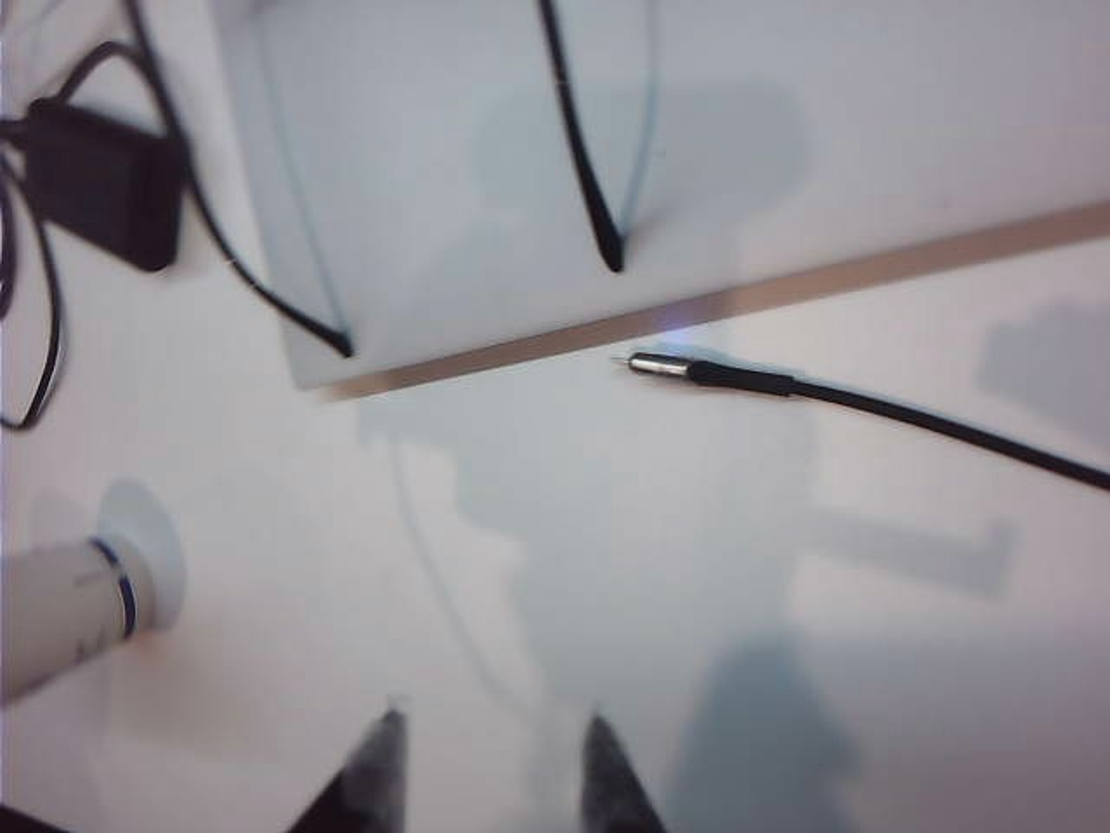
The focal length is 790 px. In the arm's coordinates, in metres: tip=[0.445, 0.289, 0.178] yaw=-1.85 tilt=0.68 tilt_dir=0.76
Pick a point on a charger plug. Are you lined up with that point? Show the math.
Charger plug: at (663, 365)
Where the gripper would land if lowered straight down: (841, 469)
Error right in the picture ≈ -0.050 m
Error up in the picture ≈ 0.022 m
Picture right, in the arm's axes = (cos(yaw), sin(yaw)) = (cos(-1.85), sin(-1.85)) = (-0.276, -0.961)
Picture up, in the arm's axes = (-sin(yaw), cos(yaw)) = (0.961, -0.276)
Move = error right * picture right + error up * picture up = -0.050 * (-0.276, -0.961) + 0.022 * (0.961, -0.276) = (0.035, 0.042) m
New position = tip + move = (0.445, 0.289) + (0.035, 0.042) = (0.480, 0.331) m
Length of the move = sqrt(0.035^2 + 0.042^2) = 0.055 m
Lined up (within 0.02 m)? 0.055 >= 0.02, so no
